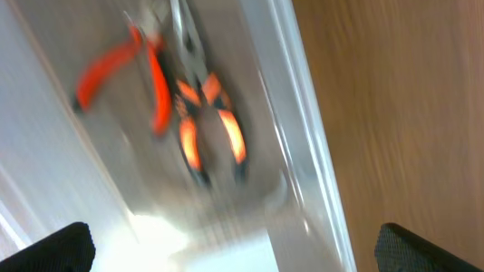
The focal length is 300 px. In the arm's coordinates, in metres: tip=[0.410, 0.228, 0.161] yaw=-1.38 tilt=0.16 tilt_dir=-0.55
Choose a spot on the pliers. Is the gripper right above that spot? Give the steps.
Pliers: at (202, 82)
Going straight down, the gripper lands at: (212, 111)
Error right in the image: about -0.008 m
Error up in the image: about 0.025 m
Image right, in the arm's axes = (cos(yaw), sin(yaw)) = (cos(-1.38), sin(-1.38)) = (0.190, -0.982)
Image up, in the arm's axes = (-sin(yaw), cos(yaw)) = (0.982, 0.190)
Move = error right * image right + error up * image up = -0.008 * (0.190, -0.982) + 0.025 * (0.982, 0.190) = (0.023, 0.013) m
New position = tip + move = (0.410, 0.228) + (0.023, 0.013) = (0.433, 0.241) m
Length of the move = sqrt(0.023^2 + 0.013^2) = 0.026 m
Lined up (within 0.02 m)? 0.026 >= 0.02, so no
